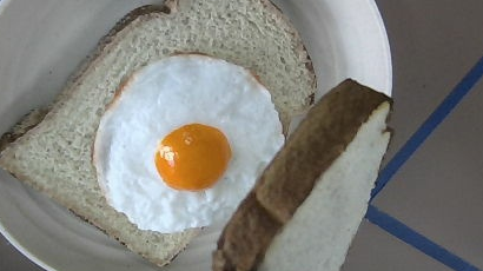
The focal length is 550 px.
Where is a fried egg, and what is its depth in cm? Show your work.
Position in the image: (190, 131)
Edge pixels: (129, 218), (237, 66)
Size in pixels = √((237 − 129)² + (218 − 66)²) = 186 px
Physical size ≈ 8.9 cm
Distance = focal length × physical size / size in pixels = 550 × 8.9 / 186 = 26.3 cm
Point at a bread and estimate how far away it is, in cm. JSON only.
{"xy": [289, 233], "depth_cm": 15.7}
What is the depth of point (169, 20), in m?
0.232
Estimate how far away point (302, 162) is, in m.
0.164
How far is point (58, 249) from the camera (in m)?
0.268
